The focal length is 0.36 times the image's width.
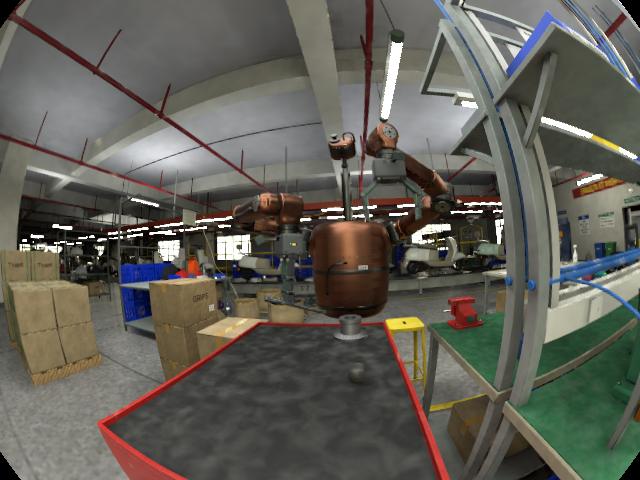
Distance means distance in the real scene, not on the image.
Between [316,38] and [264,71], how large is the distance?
1267 mm

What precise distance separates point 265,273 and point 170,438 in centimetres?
660.6

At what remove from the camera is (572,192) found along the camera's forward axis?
6012mm

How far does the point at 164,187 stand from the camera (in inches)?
324.68

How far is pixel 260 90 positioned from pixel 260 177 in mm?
4656

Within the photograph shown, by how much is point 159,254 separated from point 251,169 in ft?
16.140

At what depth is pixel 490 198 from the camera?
205.17 inches

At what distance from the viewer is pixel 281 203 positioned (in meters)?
0.626

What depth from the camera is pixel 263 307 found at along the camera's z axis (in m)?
4.463

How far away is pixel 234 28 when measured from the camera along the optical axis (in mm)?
2108

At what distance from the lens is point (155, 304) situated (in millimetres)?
1530

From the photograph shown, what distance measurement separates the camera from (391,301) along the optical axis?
525.0cm

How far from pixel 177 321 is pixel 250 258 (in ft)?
17.514

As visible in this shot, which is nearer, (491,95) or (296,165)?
(491,95)

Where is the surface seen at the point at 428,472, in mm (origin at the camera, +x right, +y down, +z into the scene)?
(120, 257, 141)

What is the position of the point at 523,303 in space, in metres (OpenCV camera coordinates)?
(0.497, 0.155, 0.394)

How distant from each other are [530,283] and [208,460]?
62.7 cm

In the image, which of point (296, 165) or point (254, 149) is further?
point (296, 165)

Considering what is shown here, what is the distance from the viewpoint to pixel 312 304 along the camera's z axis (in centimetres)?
453.9

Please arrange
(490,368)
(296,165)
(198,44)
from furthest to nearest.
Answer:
(296,165) > (198,44) > (490,368)

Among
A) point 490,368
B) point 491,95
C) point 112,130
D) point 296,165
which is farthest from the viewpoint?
point 296,165

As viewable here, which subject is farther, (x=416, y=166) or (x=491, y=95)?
(x=416, y=166)

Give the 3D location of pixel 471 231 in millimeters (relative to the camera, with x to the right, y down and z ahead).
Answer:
(11742, -659, 15263)
